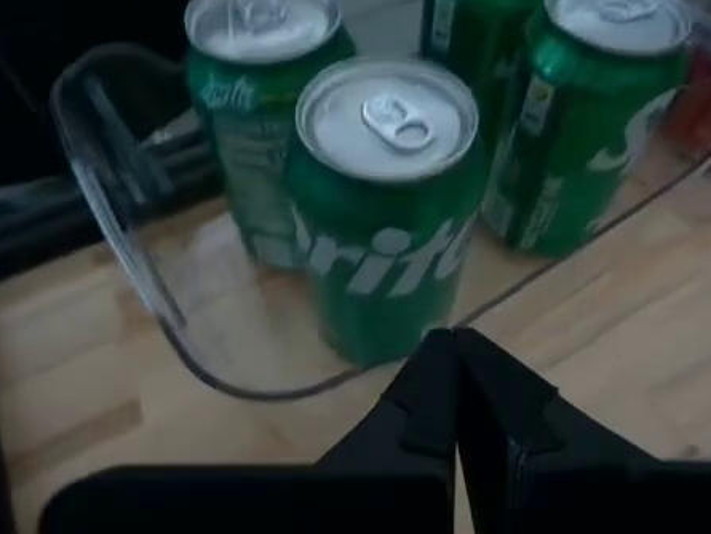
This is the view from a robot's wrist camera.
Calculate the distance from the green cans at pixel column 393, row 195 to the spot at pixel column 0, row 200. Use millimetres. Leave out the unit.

246

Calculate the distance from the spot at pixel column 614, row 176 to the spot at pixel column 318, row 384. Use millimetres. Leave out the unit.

159

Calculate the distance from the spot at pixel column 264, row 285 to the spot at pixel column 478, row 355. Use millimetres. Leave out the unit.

193

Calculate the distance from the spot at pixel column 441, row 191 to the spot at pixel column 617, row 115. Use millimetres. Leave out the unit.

94

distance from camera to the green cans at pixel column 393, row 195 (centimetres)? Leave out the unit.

13.9

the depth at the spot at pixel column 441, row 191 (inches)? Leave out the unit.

5.6

